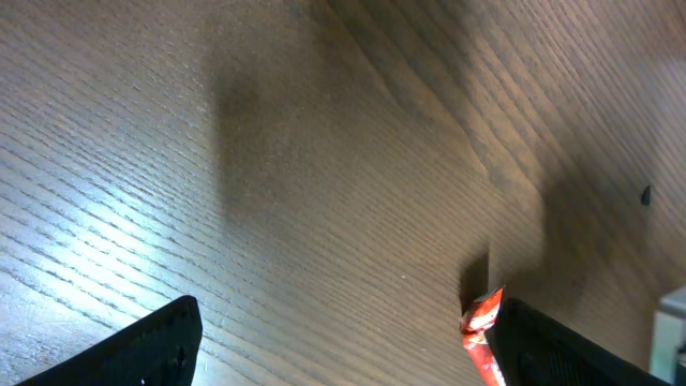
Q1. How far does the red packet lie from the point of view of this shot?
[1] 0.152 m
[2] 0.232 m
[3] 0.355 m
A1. 2

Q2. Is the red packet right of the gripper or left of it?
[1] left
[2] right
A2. 2

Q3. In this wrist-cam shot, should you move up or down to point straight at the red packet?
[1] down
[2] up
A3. 1

